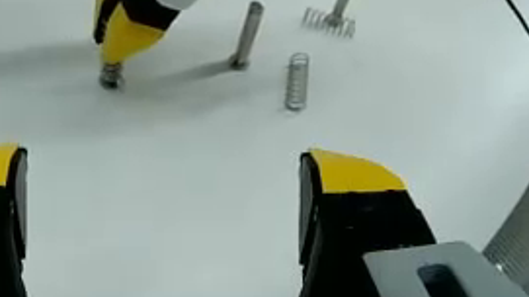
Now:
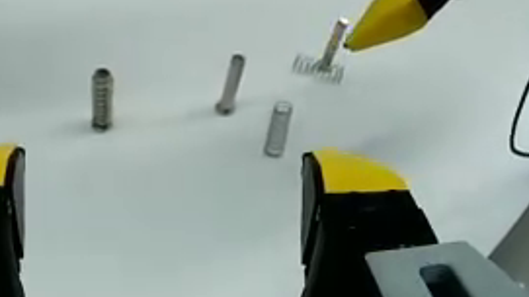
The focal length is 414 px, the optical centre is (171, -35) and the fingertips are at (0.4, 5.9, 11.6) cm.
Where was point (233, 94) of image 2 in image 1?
[248, 47]
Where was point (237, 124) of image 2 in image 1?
[251, 79]
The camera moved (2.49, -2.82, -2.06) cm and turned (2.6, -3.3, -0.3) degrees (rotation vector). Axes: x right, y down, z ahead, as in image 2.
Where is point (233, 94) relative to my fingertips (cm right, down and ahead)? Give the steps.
Match in image 1: (248, 47)
Lens distortion: small
With the camera's turn undone = (248, 47) rotated by (-2.6, 3.3, 0.3) degrees = (273, 68)
Shift in x = 273 − 233 = 40 px
Pixels from centre = 273 − 171 = 102 px
Depth = (focal length × move right − pixels from centre × move ahead) ÷ shift = (414 × 2.49 − 102 × (-2.06)) ÷ 40 = (1030.86 − (-210.12)) ÷ 40 = 1240.98 ÷ 40 = 31.0 cm
Right of the camera ≈ 4.8 cm
Down from the camera ≈ 10.1 cm
From the fingertips = (right, down, depth) − fingertips = (4.8, 10.1, 31.0) − (0.4, 5.9, 11.6) = (4.4, 4.2, 19.4) cm
Would closing now pinch that exact spot? no
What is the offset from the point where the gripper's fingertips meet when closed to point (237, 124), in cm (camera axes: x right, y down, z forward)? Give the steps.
Match in image 1: (251, 79)
Lens distortion: large, but it has little effect on this depth
With the camera's turn undone = (251, 79) rotated by (-2.6, 3.3, 0.3) degrees = (277, 102)
Shift in x = 277 − 237 = 40 px
Pixels from centre = 277 − 171 = 106 px
Depth = (focal length × move right − pixels from centre × move ahead) ÷ shift = (414 × 2.49 − 106 × (-2.06)) ÷ 40 = (1030.86 − (-218.36)) ÷ 40 = 1249.22 ÷ 40 = 31.2 cm
Right of the camera ≈ 5.3 cm
Down from the camera ≈ 12.7 cm
From the fingertips = (right, down, depth) − fingertips = (5.3, 12.7, 31.2) − (0.4, 5.9, 11.6) = (4.9, 6.8, 19.6) cm
Would closing now pinch that exact spot? no
